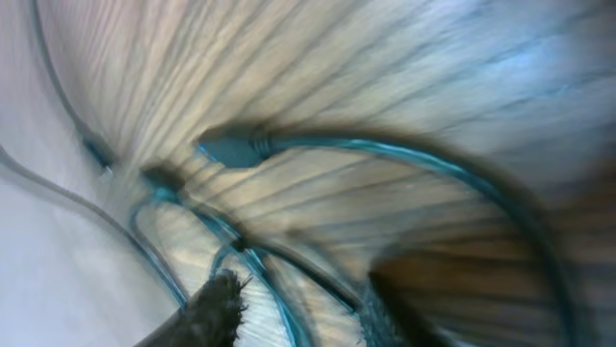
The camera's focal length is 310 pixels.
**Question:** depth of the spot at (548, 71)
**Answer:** 52 mm.

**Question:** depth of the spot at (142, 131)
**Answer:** 174 mm.

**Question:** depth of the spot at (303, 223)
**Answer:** 109 mm.

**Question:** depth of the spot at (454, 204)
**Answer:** 71 mm.

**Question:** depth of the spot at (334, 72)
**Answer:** 79 mm.

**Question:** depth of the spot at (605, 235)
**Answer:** 55 mm.

